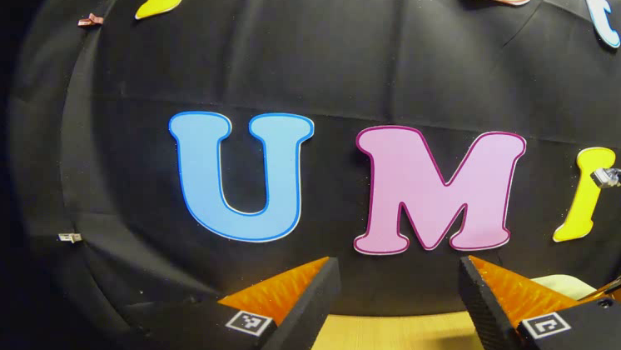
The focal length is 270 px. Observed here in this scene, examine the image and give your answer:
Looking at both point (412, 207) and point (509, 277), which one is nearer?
point (509, 277)

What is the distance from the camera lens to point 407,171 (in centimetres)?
46.6

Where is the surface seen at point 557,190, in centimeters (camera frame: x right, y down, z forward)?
(50.8, 6.0, 38.5)

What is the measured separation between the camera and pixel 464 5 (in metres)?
0.35

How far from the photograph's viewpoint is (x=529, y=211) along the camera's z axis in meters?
0.42

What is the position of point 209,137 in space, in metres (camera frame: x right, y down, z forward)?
(-0.204, -0.075, 0.498)

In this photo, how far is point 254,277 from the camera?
0.64 metres

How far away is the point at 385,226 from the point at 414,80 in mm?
323

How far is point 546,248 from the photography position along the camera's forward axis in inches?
16.53

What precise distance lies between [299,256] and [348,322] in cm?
29.2

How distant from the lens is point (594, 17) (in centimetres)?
23.3

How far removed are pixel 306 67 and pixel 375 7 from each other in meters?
0.18

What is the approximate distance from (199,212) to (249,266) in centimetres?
19.5

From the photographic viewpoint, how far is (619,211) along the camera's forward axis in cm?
35.3

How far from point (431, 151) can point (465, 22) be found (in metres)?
0.30

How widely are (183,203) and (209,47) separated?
1.245 feet

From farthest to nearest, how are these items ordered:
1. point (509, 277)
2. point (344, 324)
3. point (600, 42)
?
1. point (344, 324)
2. point (600, 42)
3. point (509, 277)

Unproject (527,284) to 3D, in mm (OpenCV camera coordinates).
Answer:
(88, 61, 80)

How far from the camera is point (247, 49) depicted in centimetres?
45.8

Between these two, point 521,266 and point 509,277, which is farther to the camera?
point 521,266

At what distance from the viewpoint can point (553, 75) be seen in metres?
0.33

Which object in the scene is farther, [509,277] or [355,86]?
[355,86]

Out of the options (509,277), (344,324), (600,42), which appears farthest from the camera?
(344,324)
